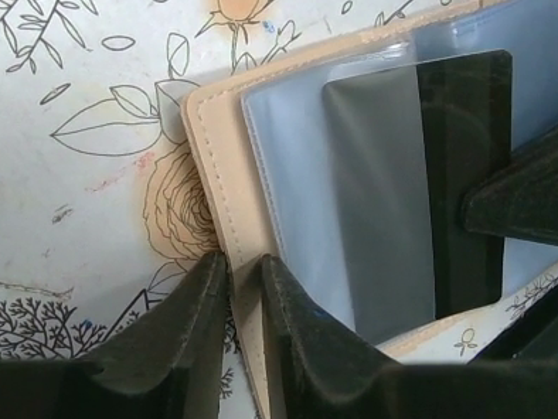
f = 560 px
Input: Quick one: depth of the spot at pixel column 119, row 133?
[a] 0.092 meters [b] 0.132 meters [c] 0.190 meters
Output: [b]
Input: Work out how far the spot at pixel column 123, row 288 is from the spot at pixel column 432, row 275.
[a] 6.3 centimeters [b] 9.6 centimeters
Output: [b]
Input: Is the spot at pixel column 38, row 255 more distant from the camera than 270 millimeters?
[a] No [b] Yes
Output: [a]
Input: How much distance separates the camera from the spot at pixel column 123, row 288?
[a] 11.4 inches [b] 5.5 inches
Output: [b]
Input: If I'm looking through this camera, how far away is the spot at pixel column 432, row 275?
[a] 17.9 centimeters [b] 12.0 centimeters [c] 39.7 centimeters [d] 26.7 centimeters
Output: [a]
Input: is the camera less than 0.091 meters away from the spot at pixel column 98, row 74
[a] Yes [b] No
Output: [b]
